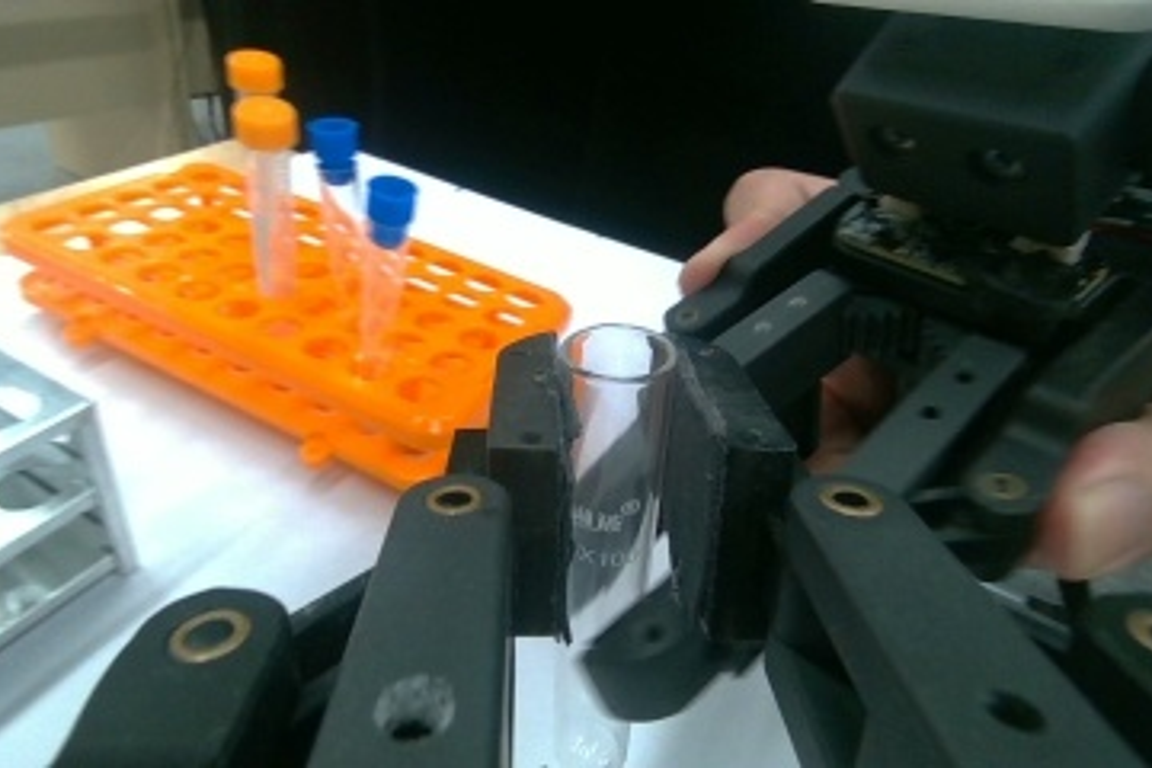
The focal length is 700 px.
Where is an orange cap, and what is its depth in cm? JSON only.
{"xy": [260, 113], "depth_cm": 24.5}
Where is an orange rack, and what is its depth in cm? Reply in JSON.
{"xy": [136, 248], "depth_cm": 31.5}
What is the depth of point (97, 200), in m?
0.35
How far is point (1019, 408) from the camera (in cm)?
11.3
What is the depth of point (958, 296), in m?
0.13
